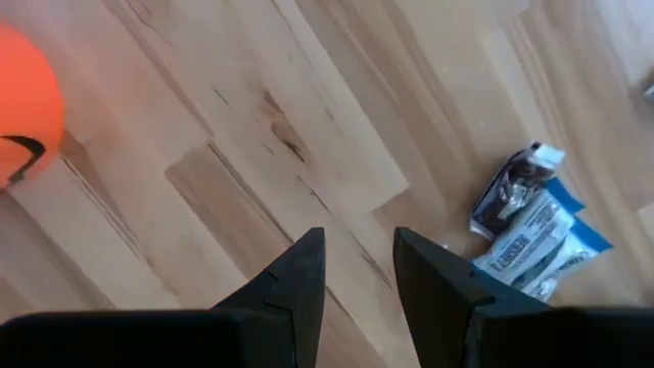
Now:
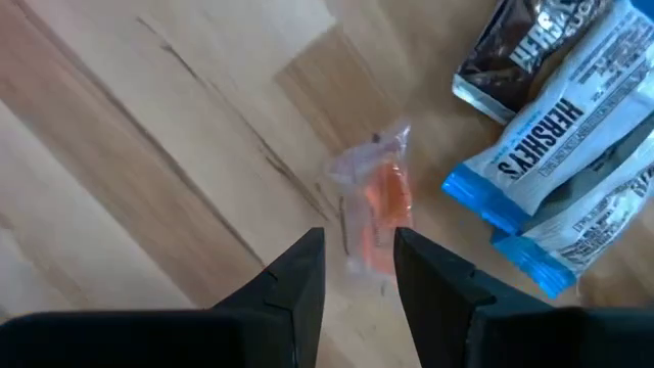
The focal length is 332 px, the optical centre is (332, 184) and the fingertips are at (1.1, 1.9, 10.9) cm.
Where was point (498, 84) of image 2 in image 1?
[490, 223]
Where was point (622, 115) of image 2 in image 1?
[547, 243]
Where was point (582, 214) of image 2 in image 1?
[531, 290]
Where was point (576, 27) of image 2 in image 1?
[525, 202]
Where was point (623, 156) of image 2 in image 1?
[548, 263]
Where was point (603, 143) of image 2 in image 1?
[539, 256]
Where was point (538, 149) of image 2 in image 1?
[510, 257]
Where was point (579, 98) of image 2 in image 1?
[529, 234]
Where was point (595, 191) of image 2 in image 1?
[536, 279]
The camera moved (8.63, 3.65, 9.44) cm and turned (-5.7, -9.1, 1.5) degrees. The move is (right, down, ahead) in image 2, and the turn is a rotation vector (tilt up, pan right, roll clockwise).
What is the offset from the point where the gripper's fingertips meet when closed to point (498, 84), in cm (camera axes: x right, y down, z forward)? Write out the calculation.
Same point in image 1: (490, 223)
Lens distortion: small
With the camera's turn undone = (490, 223) rotated by (5.7, 9.1, -1.5) degrees = (560, 187)
Shift in y = 187 − 84 = 103 px
Pixels from centre = 187 − 184 = 3 px
Depth = (focal length × move down − pixels from centre × move ahead) / shift = (332 × 3.65 − 3 × 9.44) / 103 = (1211.8 − 28.32) / 103 = 1183.48 / 103 = 11.5 cm
Right of the camera = (x − centre x) × depth / focal length = (498 − 332) × 11.5 / 332 = 5.8 cm
Down from the camera = (y − centre y) × depth / focal length = (84 − 184) × 11.5 / 332 = -3.5 cm
From the fingertips = (right, down, depth) − fingertips = (5.8, -3.5, 11.5) − (1.1, 1.9, 10.9) = (4.7, -5.4, 0.6) cm
Is that point where the fingertips would close? no
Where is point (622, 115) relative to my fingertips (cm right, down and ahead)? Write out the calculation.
Same point in image 1: (547, 243)
Lens distortion: small
With the camera's turn undone = (547, 243) rotated by (5.7, 9.1, -1.5) degrees = (629, 208)
Shift in y = 208 − 115 = 93 px
Pixels from centre = 208 − 184 = 24 px
Depth = (focal length × move down − pixels from centre × move ahead) / shift = (332 × 3.65 − 24 × 9.44) / 93 = (1211.8 − 226.56) / 93 = 985.24 / 93 = 10.6 cm
Right of the camera = (x − centre x) × depth / focal length = (622 − 332) × 10.6 / 332 = 9.3 cm
Down from the camera = (y − centre y) × depth / focal length = (115 − 184) × 10.6 / 332 = -2.2 cm
From the fingertips = (right, down, depth) − fingertips = (9.3, -2.2, 10.6) − (1.1, 1.9, 10.9) = (8.2, -4.1, -0.3) cm
Is that point where the fingertips would close? no
